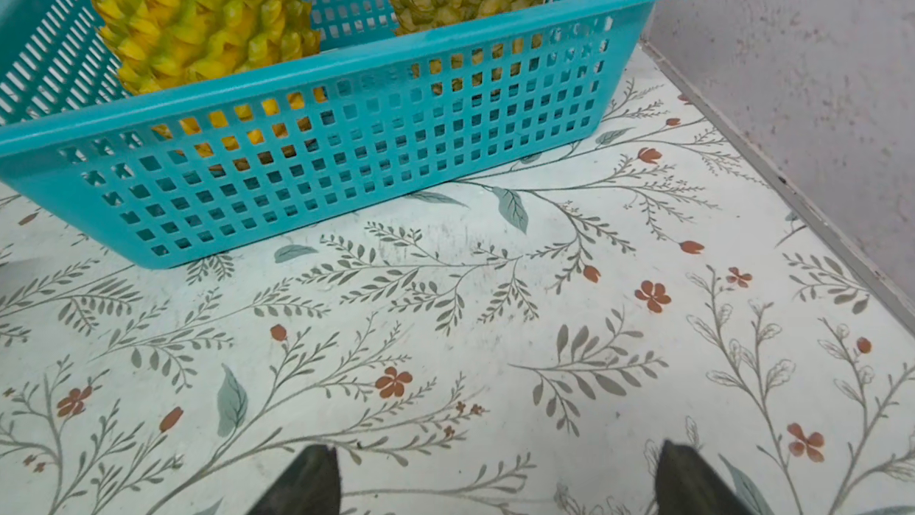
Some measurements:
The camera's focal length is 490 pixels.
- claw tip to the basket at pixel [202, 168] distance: 7.7 inches
